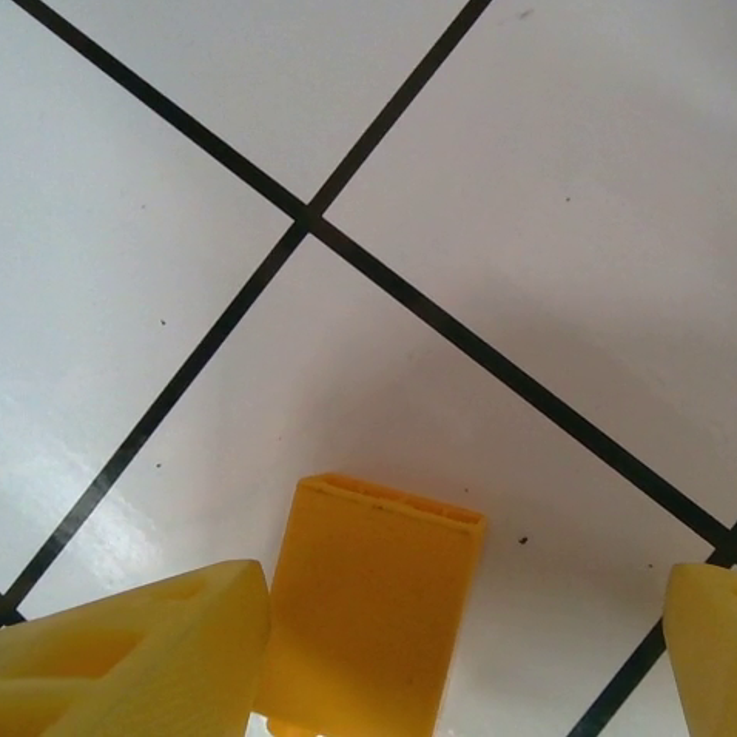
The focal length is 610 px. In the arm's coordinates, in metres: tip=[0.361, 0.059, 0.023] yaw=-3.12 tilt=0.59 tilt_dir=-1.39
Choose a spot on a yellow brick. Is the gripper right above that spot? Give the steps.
Yellow brick: pixel (370, 606)
Where the gripper would land: (466, 589)
Offset right in the picture ≈ -0.015 m
Offset up in the picture ≈ -0.004 m
Picture right, in the arm's axes = (cos(yaw), sin(yaw)) = (cos(-3.12), sin(-3.12)) = (-1.000, -0.022)
Picture up, in the arm's axes = (-sin(yaw), cos(yaw)) = (0.022, -1.000)
Move = offset right * picture right + offset up * picture up = -0.015 * (-1.000, -0.022) + (-0.004) * (0.022, -1.000) = (0.015, 0.004) m
Goal = tip + move = (0.361, 0.059) + (0.015, 0.004) = (0.376, 0.063) m
Distance to move = sqrt(0.015^2 + 0.004^2) = 0.016 m
Lined up (within 0.02 m)? 0.016 < 0.02, so yes
